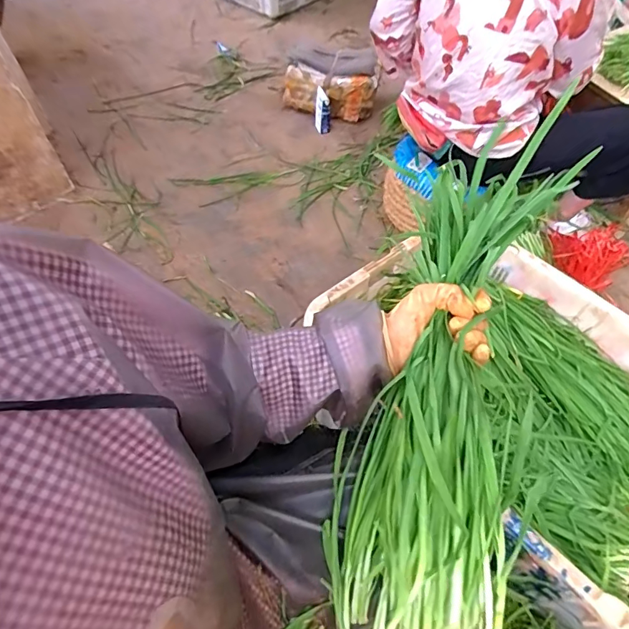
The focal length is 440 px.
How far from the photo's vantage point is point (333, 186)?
4.977 feet

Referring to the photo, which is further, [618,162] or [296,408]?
[618,162]

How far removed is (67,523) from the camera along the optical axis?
8.45 inches

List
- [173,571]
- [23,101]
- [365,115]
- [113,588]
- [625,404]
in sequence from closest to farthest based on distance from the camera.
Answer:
[113,588], [173,571], [625,404], [23,101], [365,115]

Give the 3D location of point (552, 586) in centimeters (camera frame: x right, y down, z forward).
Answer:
(31.9, 36.4, 58.1)

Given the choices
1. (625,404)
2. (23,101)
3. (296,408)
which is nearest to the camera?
(296,408)

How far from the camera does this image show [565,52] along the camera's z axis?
2.970 feet

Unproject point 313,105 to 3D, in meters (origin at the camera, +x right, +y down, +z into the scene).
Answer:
(-0.004, -0.781, 1.664)

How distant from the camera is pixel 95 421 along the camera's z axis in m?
0.231

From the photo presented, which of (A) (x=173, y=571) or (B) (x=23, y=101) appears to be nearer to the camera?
(A) (x=173, y=571)

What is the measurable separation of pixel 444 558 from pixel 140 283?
1.022 ft

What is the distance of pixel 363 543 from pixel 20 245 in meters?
0.362

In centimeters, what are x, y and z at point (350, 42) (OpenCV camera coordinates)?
(16.6, -124.0, 203.7)

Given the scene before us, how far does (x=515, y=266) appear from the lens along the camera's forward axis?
0.884 m

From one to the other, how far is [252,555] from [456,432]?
0.242 m

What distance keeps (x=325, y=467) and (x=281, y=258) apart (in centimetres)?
93.1

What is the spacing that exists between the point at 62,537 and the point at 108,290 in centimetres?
14.7

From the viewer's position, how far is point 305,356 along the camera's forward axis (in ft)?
1.396

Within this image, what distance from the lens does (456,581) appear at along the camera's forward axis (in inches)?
13.91

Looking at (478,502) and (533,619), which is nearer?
(478,502)

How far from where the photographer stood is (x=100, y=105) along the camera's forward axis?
187.2 cm

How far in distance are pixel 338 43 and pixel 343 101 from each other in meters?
0.711

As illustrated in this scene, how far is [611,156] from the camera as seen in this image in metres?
1.039
